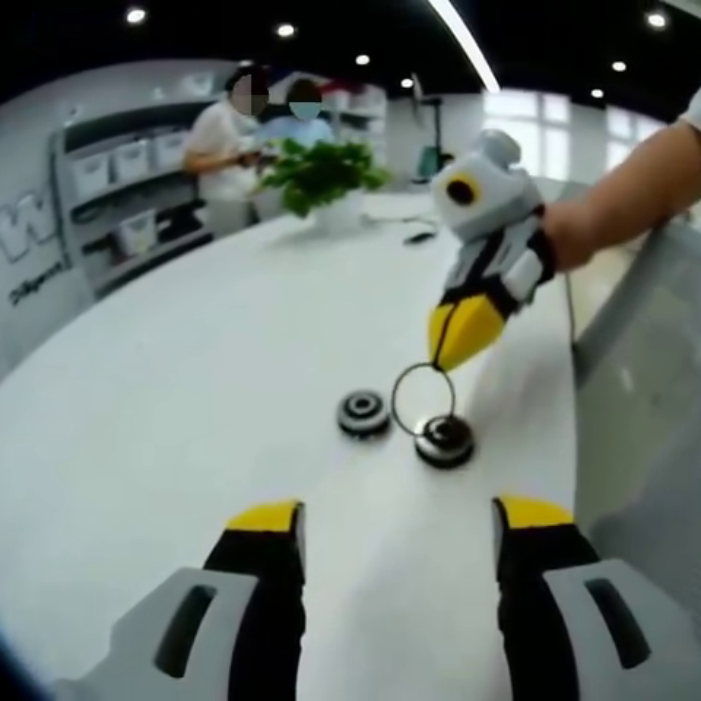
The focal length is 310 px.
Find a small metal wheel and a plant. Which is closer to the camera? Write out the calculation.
Small metal wheel: at (364, 416), depth: about 22.6 cm
Plant: at (316, 175), depth: about 69.8 cm
Comparison: 22.6 < 69.8
Closer: small metal wheel
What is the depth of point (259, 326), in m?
0.393
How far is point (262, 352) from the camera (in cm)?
33.7
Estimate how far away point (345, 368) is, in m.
0.305
